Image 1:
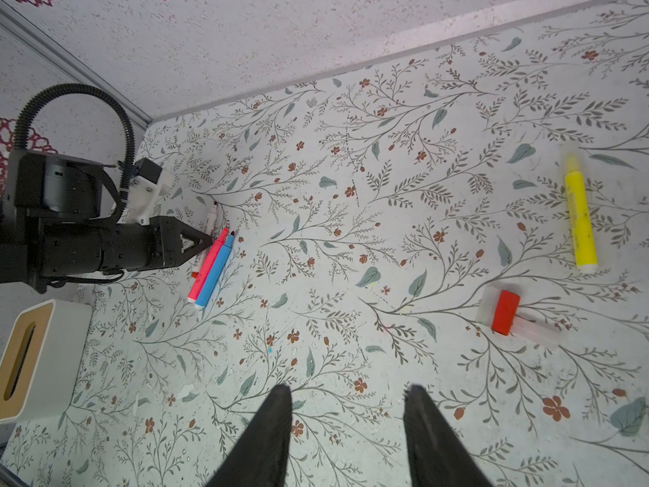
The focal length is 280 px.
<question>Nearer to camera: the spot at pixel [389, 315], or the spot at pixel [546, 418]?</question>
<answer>The spot at pixel [546, 418]</answer>
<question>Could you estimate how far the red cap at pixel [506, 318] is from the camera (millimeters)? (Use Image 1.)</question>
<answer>255 mm</answer>
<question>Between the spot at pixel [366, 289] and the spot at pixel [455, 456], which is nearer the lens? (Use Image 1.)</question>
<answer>The spot at pixel [455, 456]</answer>
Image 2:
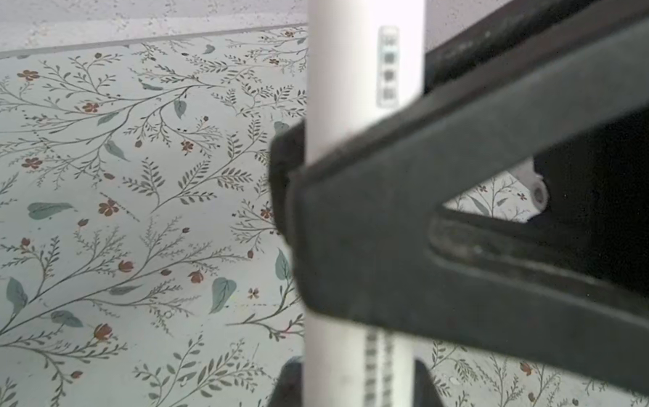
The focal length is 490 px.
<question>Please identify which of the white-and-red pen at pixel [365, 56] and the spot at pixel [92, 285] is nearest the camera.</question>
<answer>The white-and-red pen at pixel [365, 56]</answer>
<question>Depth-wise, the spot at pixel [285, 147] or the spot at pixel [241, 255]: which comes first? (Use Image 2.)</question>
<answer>The spot at pixel [285, 147]</answer>
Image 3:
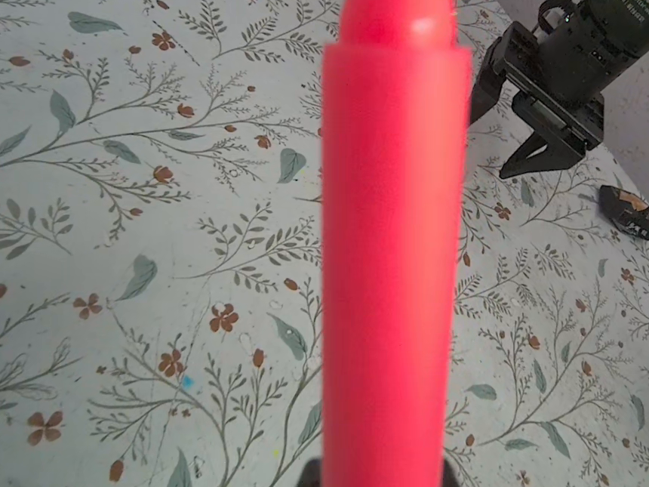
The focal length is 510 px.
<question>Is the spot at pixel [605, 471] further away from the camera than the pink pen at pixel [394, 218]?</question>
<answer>Yes</answer>
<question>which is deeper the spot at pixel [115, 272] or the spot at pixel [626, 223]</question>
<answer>The spot at pixel [626, 223]</answer>
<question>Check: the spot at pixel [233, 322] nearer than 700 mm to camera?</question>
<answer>Yes</answer>
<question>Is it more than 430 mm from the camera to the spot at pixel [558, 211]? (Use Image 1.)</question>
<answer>No</answer>
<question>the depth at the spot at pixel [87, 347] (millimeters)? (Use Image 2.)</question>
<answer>378 mm</answer>
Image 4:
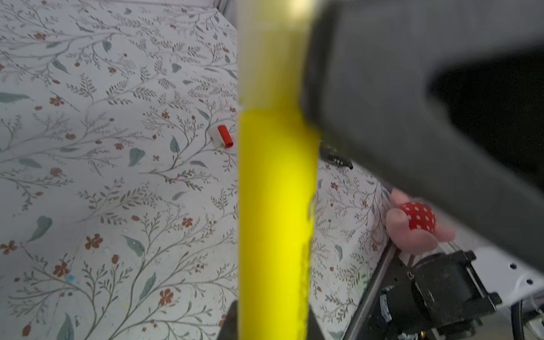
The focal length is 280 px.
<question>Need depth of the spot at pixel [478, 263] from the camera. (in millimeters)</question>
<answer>345 mm</answer>
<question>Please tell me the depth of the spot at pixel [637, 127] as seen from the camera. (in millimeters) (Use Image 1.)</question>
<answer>263 mm</answer>
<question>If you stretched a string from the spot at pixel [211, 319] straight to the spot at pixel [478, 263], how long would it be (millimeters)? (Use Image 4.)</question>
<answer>326 mm</answer>
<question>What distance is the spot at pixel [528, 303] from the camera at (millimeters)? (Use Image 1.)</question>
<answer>262 mm</answer>
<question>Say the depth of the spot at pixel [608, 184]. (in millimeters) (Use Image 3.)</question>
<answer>562 mm</answer>
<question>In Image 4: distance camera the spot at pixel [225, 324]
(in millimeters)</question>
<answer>81 mm</answer>
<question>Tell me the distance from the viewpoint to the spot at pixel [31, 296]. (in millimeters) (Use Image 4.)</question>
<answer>256 mm</answer>
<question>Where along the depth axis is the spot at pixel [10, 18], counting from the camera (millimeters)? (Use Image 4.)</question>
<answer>412 mm</answer>
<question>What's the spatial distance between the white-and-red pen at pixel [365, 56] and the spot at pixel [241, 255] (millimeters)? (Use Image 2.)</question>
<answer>417 mm</answer>
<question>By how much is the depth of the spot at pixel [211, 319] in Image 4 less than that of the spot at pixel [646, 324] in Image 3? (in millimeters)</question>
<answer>152 mm</answer>
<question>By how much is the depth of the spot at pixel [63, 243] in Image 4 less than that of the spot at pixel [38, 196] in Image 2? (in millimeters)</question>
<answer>151 mm</answer>
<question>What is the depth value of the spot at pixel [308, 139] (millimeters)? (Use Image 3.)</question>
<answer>393 mm</answer>
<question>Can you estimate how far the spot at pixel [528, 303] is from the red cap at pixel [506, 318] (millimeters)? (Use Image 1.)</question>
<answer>30 mm</answer>
